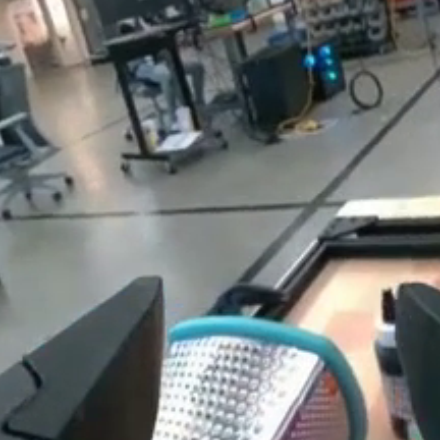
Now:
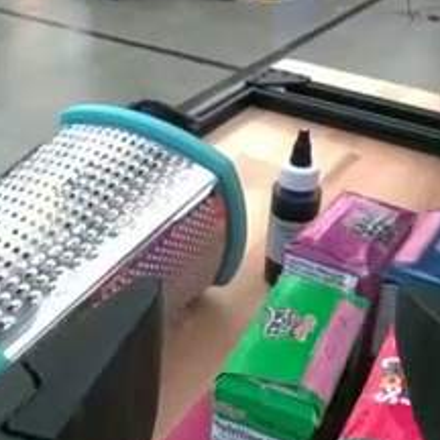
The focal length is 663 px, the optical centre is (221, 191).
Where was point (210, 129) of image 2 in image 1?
[299, 295]
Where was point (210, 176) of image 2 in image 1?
[314, 358]
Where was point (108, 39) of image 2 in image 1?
[177, 213]
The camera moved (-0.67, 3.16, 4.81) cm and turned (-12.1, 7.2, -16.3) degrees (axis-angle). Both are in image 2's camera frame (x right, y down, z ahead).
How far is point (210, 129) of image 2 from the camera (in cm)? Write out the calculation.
Same point in image 1: (299, 295)
Lens distortion: small
Corrected for the turn = (299, 295) rotated by (12.1, -7.2, 16.3) degrees = (204, 161)
Parallax in y = 161 − 129 = 32 px
Pixels from centre = 161 − 191 = -30 px
Depth = (focal length × move down − pixels from centre × move ahead) / parallax = (663 × 3.16 − (-30) × 4.81) / 32 = (2095.08 − (-144.3)) / 32 = 2239.38 / 32 = 70.0 cm
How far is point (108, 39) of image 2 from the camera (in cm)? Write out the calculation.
Same point in image 1: (177, 213)
Lens distortion: small
Corrected for the turn = (177, 213) rotated by (12.1, -7.2, 16.3) degrees = (107, 47)
Parallax in y = 47 − 39 = 8 px, too small to triangulate
Depth ≈ 365.1 cm
